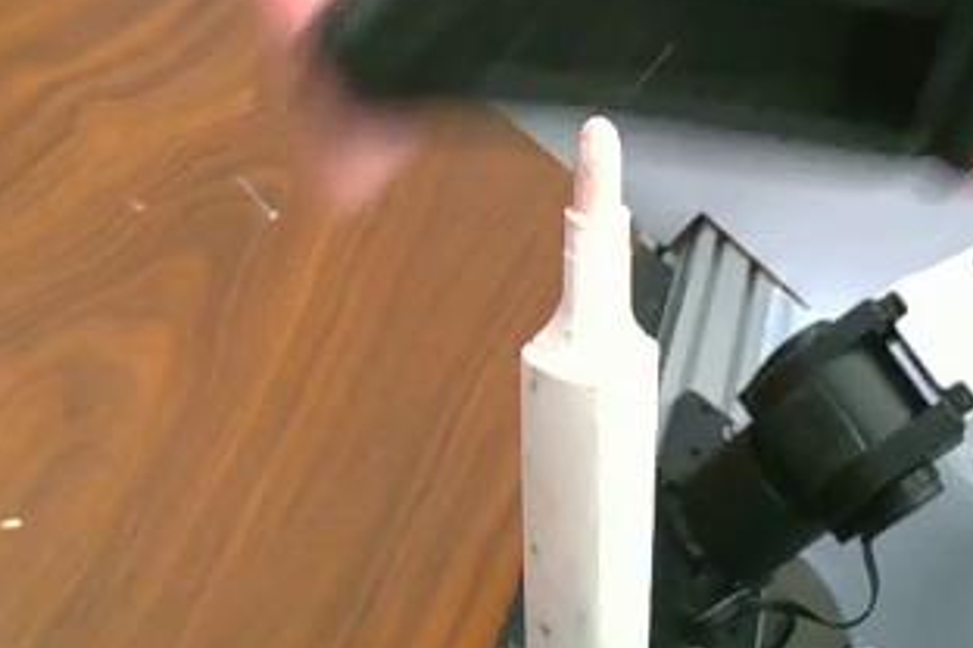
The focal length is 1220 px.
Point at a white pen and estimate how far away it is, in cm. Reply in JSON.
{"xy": [590, 362], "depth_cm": 10.4}
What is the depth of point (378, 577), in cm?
45.2
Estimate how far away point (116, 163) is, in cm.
48.1
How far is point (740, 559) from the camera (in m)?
0.554
